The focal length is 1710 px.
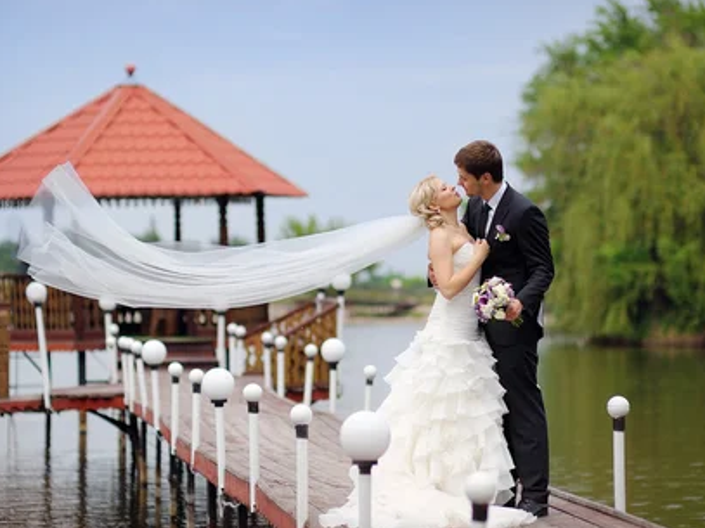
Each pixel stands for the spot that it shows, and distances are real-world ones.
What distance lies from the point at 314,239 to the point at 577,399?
712 inches

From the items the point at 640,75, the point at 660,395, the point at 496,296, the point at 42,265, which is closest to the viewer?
the point at 496,296

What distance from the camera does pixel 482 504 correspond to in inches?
239

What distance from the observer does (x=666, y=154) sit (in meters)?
42.4

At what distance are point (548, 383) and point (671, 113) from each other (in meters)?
11.9

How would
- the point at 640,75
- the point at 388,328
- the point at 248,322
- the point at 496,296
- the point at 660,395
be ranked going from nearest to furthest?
1. the point at 496,296
2. the point at 248,322
3. the point at 660,395
4. the point at 640,75
5. the point at 388,328

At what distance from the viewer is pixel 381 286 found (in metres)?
78.6

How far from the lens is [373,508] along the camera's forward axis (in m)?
8.95

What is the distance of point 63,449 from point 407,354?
1611 cm

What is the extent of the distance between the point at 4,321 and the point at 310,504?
838 centimetres

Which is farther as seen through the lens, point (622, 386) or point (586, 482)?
point (622, 386)

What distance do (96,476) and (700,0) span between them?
1502 inches

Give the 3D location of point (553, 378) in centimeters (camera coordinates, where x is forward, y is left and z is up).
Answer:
(3465, -408, -232)

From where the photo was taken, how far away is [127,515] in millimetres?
17583

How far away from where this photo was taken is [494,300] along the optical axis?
8.94 metres

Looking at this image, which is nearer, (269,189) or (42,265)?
(42,265)

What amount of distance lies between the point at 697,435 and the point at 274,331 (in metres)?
6.43

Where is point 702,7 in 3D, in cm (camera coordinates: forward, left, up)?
(5473, -1124, 824)

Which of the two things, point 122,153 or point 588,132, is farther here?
point 588,132

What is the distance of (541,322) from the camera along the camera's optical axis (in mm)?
9215

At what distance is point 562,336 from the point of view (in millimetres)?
52987

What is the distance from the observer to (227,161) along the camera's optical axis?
25209 millimetres

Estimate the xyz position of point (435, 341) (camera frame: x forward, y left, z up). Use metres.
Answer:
(9.47, -0.46, -0.43)
